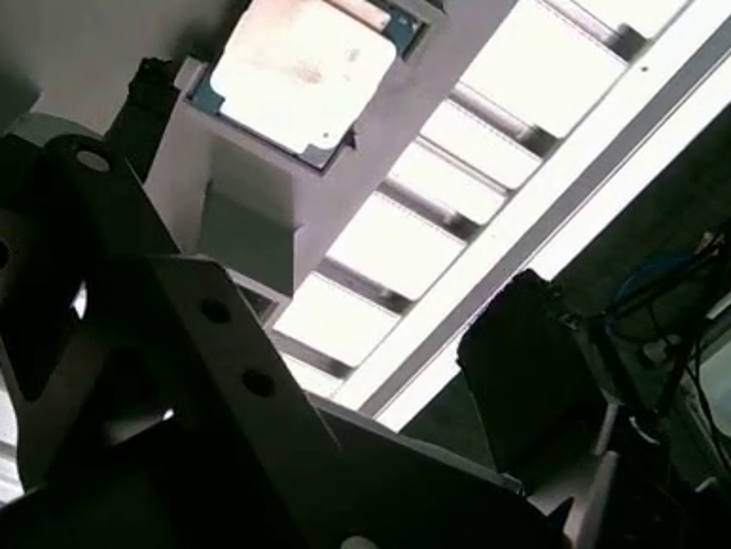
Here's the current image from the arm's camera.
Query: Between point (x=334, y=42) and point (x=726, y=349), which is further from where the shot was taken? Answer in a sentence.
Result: Point (x=726, y=349) is deeper.
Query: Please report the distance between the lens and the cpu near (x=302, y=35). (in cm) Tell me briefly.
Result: Approximately 20.5 cm.
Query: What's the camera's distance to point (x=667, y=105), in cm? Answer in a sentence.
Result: It's roughly 25.0 cm from the lens.
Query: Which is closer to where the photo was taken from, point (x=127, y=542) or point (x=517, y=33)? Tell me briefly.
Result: Closer: point (x=127, y=542)
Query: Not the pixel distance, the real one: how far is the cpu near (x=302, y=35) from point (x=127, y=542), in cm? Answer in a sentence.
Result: My estimate is 16.7 cm.
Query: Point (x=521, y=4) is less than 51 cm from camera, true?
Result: Yes.
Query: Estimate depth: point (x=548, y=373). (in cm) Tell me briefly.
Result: Depth: 13.4 cm.
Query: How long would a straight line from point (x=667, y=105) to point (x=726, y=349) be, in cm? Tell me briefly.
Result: Roughly 114.6 cm.
